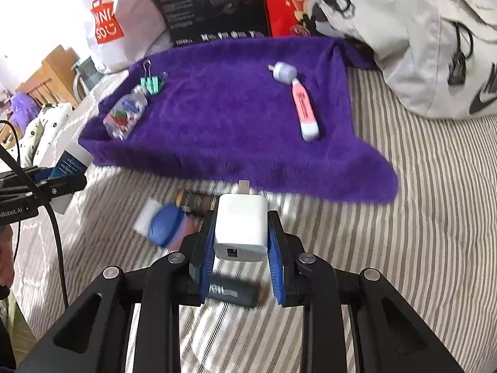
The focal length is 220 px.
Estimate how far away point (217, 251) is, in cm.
10.1
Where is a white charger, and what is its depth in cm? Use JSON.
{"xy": [242, 227], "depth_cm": 9.9}
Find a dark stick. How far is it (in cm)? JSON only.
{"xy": [234, 293], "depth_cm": 12.9}
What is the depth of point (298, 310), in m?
0.122
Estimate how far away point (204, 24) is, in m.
0.340
